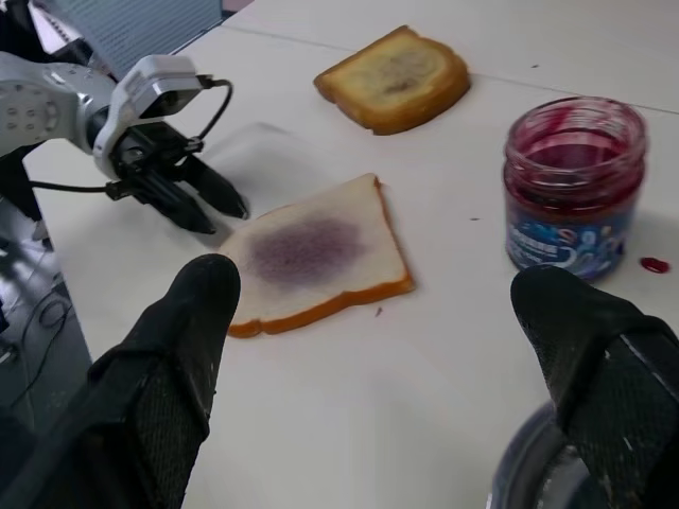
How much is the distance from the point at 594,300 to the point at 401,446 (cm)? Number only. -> 15.0
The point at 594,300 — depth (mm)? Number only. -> 76
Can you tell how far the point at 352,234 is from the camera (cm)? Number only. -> 27.9
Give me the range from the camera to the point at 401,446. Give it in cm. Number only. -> 20.0
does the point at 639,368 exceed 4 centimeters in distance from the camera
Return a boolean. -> true
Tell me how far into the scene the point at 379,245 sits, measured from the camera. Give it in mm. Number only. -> 266
